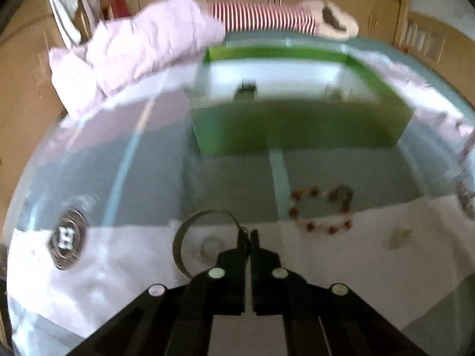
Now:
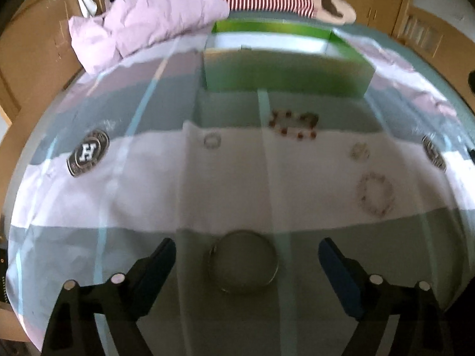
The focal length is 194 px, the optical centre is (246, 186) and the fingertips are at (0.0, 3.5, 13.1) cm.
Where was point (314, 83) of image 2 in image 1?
[342, 136]
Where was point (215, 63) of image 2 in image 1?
[208, 121]
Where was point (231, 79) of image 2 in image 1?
[232, 140]
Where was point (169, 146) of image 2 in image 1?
[156, 254]
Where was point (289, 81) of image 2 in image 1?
[311, 137]
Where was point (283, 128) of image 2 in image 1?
[309, 220]
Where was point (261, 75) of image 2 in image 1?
[272, 131]
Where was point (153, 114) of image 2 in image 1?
[132, 196]
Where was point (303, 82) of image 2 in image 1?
[328, 136]
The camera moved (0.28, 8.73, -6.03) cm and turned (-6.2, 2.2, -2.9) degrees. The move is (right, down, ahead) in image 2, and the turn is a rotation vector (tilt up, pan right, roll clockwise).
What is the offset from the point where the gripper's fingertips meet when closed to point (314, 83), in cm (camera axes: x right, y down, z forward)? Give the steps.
Same point in image 1: (342, 136)
Lens distortion: too large to triangulate
Depth: about 25.9 cm
Right of the camera: about 10.7 cm
Down from the camera: about -16.2 cm
From the fingertips = (right, down, depth) - fingertips = (10.7, -16.2, 25.9) - (0.0, 3.5, 13.1) = (10.7, -19.7, 12.8) cm
Between the fingers? no
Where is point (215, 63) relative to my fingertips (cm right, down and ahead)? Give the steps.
Same point in image 1: (208, 121)
Lens distortion: too large to triangulate
Depth: about 22.5 cm
Right of the camera: about -4.3 cm
Down from the camera: about -17.0 cm
From the fingertips = (right, down, depth) - fingertips = (-4.3, -17.0, 22.5) - (0.0, 3.5, 13.1) = (-4.3, -20.5, 9.4) cm
Between the fingers? no
